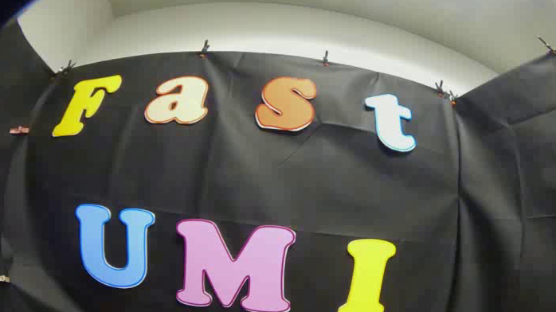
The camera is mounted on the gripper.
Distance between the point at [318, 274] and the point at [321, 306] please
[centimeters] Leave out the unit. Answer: 11.8
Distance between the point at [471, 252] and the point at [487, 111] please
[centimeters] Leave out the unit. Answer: 60.5
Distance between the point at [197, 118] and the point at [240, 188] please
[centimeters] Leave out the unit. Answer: 33.1
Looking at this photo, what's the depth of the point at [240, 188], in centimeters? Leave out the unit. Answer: 75.4
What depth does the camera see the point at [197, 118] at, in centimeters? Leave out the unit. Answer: 85.9
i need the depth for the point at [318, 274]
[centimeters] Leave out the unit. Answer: 64.4
